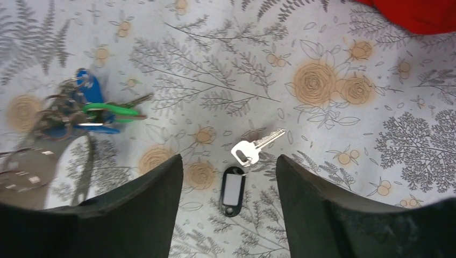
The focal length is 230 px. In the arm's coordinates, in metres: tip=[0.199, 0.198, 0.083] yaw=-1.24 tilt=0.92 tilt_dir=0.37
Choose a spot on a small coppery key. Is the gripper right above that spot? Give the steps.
Small coppery key: at (246, 150)
Where the gripper would land: (234, 154)
Gap right in the image: about 0.012 m
Gap up in the image: about 0.004 m
Image right, in the arm's axes = (cos(yaw), sin(yaw)) = (cos(-1.24), sin(-1.24)) = (0.325, -0.946)
Image up, in the arm's axes = (-sin(yaw), cos(yaw)) = (0.946, 0.325)
Move = gap right * image right + gap up * image up = 0.012 * (0.325, -0.946) + 0.004 * (0.946, 0.325) = (0.008, -0.010) m
New position = tip + move = (0.199, 0.198) + (0.008, -0.010) = (0.207, 0.188) m
Length of the move = sqrt(0.008^2 + (-0.010)^2) = 0.013 m
Lined up (within 0.02 m)? 0.013 < 0.02, so yes
